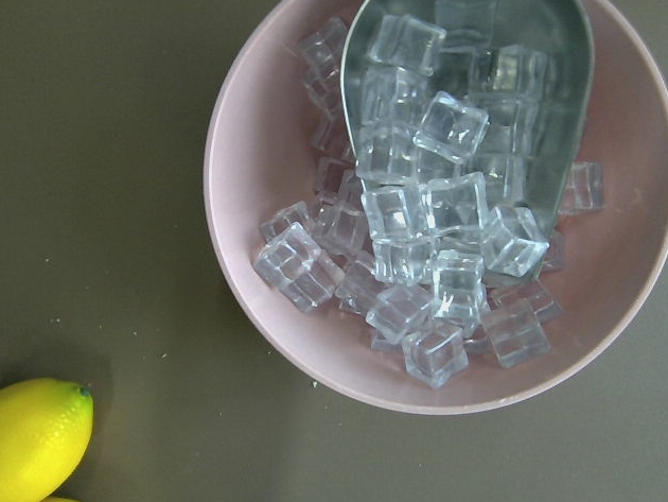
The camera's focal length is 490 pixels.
The point at x=99, y=64 closer than 70 centimetres to the lens? Return a boolean.
true
How far does the point at x=117, y=215 lie from the point of view of this shot? Use centimeters. Round it. Number only.
32
How far into the scene is the point at x=27, y=321, counting from the camera? Use centimeters. Round it. Number only.
32
Work out how far the point at x=105, y=315 is from the camera's viewpoint. Use centimeters. Round it. Number only.
32
Does the point at x=294, y=374 sit beyond the 20 centimetres mark from the camera? Return a boolean.
true
Tell me how far into the scene the point at x=34, y=81 sits, measured from the camera. Use centimeters. Round it. Number only.
31
Checking: how far is the point at x=34, y=81 from the point at x=105, y=315? Use centimeters. Round it. Number only.
16
Where along the depth axis is the point at x=6, y=55, counting from the camera? Use centimeters. Round it. Number only.
31
